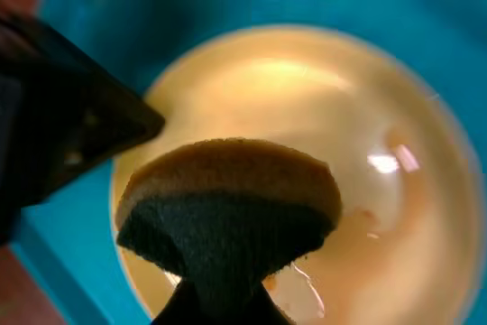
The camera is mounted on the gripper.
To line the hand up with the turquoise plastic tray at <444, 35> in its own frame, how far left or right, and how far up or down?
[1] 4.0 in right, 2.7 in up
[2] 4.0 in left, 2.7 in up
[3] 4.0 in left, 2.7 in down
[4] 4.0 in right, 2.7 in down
[1] 4.0 in right, 2.7 in up
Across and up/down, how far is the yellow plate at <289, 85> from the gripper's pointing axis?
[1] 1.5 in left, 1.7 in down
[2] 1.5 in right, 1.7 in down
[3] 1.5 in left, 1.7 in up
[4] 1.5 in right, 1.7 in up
[4] 1.5 in right, 1.7 in up
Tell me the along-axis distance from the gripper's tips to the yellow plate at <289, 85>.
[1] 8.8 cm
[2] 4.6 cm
[1] 8.8 cm
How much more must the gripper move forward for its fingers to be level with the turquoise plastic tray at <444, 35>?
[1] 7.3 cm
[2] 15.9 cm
[1] 7.3 cm
